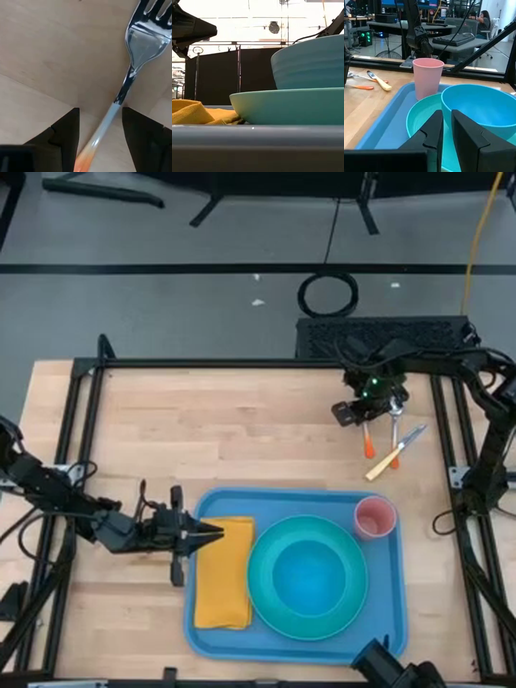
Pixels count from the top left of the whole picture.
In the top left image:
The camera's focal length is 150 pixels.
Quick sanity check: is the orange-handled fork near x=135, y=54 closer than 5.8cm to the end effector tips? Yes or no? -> yes
